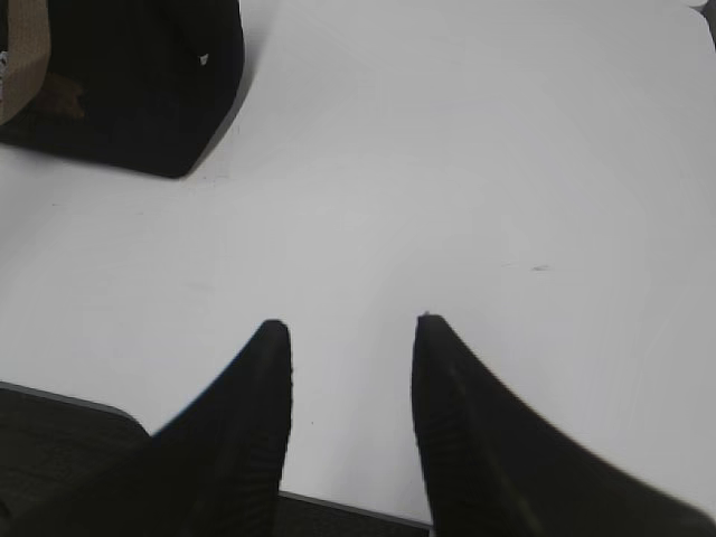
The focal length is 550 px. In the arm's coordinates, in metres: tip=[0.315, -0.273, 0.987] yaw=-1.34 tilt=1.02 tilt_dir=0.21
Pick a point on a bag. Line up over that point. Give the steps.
Bag: pixel (138, 94)
Spot straight below the gripper: (338, 514)
Gap right in the picture ≈ -0.133 m
Gap up in the picture ≈ 0.246 m
Picture right, in the arm's axes = (cos(yaw), sin(yaw)) = (cos(-1.34), sin(-1.34)) = (0.229, -0.973)
Picture up, in the arm's axes = (-sin(yaw), cos(yaw)) = (0.973, 0.229)
Move = gap right × picture right + gap up × picture up = -0.133 × (0.229, -0.973) + 0.246 × (0.973, 0.229) = (0.209, 0.186) m
Target = tip + move = (0.315, -0.273) + (0.209, 0.186) = (0.524, -0.087) m
Length of the move = √(0.209² + 0.186²) = 0.280 m
Lined up already (within 0.02 m)? 0.280 ≥ 0.02, so no
